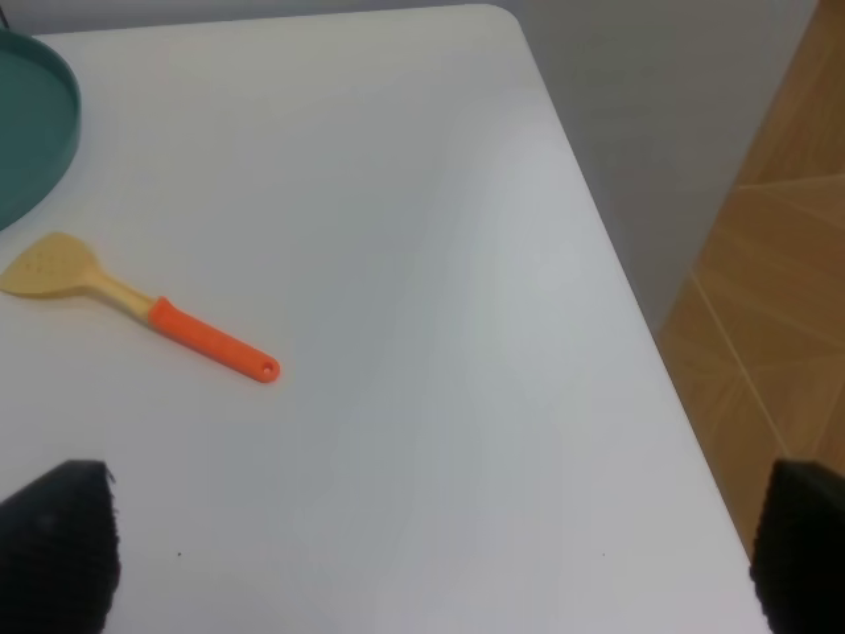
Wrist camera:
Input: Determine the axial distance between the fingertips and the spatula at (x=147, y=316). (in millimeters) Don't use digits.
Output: three hundred eighteen millimetres
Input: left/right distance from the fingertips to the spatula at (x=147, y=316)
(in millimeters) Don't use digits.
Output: left by one hundred forty-seven millimetres
